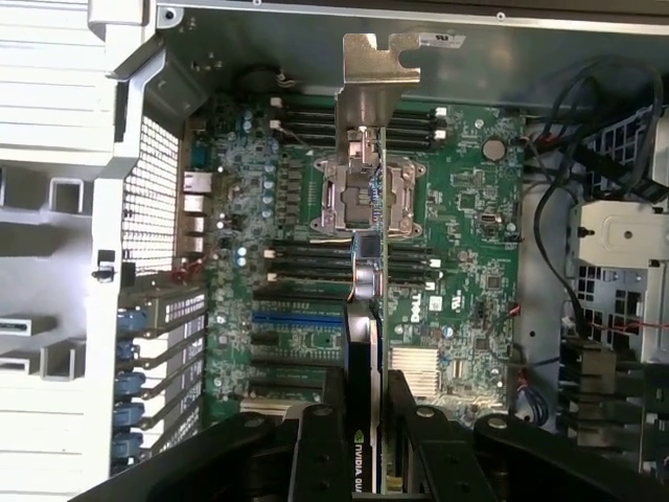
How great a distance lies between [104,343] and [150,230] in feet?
0.307

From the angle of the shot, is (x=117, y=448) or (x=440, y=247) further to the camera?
(x=440, y=247)

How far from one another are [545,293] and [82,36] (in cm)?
51.5

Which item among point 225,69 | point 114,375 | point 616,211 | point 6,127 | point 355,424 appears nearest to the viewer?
point 355,424

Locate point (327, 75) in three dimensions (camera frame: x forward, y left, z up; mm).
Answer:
(343, 6, 150)

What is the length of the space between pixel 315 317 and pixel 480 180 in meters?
0.198

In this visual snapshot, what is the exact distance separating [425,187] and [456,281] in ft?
0.300

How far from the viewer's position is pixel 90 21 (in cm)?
23.3

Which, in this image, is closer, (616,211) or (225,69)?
(616,211)

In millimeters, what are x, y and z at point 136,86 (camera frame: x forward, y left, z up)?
(245, 119, 101)

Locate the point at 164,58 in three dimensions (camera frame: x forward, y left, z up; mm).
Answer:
(245, 102, 118)

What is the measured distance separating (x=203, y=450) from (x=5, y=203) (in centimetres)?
38.4

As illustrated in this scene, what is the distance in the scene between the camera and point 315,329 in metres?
0.381

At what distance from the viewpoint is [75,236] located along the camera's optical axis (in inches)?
15.63

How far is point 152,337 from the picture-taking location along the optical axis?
10.74 inches

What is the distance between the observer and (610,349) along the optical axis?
0.316m

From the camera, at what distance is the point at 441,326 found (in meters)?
0.383

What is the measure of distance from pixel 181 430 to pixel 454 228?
291 millimetres

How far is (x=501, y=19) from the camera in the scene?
9.18 inches

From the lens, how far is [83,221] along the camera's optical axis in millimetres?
397

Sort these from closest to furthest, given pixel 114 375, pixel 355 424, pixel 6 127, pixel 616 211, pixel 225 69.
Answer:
pixel 355 424 < pixel 114 375 < pixel 616 211 < pixel 225 69 < pixel 6 127

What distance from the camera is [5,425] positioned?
0.405 metres

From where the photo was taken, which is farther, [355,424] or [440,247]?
[440,247]
